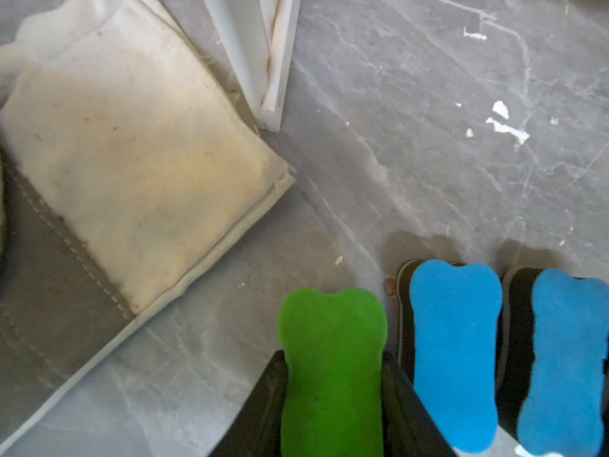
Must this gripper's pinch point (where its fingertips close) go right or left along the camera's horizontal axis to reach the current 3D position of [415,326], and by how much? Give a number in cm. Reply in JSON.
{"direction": "right", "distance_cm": 3.6}

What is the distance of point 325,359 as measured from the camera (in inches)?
3.36

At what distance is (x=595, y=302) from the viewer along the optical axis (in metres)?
0.098

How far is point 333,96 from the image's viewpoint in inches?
4.89

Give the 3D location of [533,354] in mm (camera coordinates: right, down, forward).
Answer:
(96, 50, 99)

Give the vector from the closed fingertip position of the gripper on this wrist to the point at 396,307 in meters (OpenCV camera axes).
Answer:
(0.035, -0.013, 0.023)

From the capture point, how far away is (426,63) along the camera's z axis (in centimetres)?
12.4

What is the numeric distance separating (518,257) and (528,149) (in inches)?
2.09

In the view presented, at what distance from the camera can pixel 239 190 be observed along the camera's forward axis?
10.6cm

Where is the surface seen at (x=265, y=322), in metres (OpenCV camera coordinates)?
(-0.017, 0.040, 0.121)

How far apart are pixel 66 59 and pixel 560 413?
25.2 centimetres

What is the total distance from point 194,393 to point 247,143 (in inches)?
4.13

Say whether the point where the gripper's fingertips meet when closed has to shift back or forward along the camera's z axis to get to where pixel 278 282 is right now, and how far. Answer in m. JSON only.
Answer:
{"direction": "forward", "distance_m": 0.025}

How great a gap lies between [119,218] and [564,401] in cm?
20.0

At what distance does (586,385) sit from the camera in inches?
3.82

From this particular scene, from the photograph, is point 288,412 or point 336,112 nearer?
point 288,412

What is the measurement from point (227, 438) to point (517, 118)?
0.174m

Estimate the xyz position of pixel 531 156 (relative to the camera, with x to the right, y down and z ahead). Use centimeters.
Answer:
(11.8, -3.5, 12.1)

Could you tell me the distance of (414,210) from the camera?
0.398 feet

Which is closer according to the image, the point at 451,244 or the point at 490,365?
the point at 490,365

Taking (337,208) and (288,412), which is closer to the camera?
(288,412)

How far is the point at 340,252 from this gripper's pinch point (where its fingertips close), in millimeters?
46

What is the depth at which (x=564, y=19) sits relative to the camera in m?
0.123

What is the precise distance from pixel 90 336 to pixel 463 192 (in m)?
0.179

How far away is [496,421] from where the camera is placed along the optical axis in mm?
98
